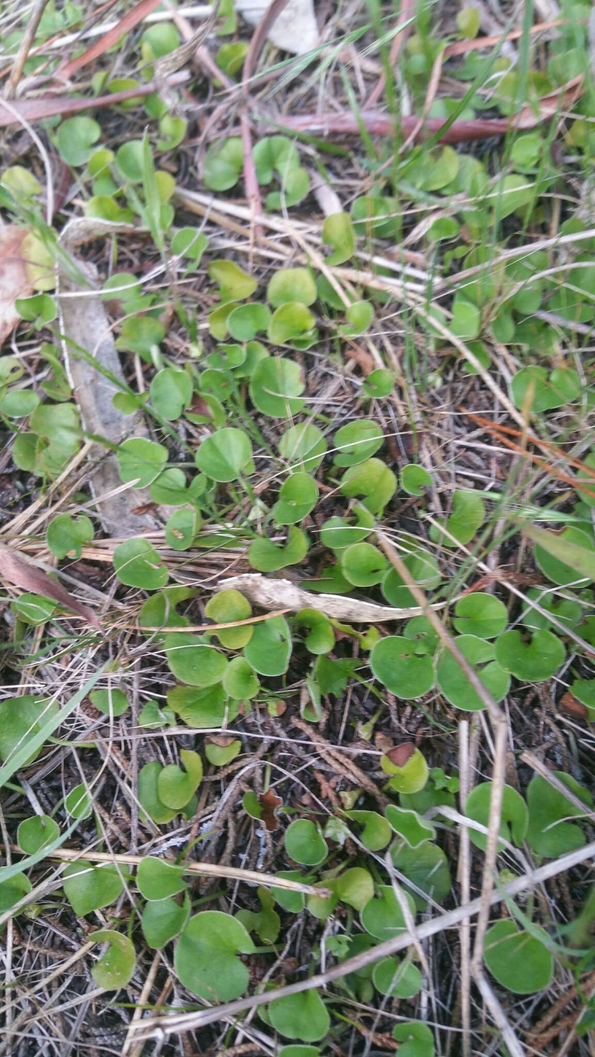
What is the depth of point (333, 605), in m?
0.216
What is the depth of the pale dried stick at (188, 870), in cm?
20.2
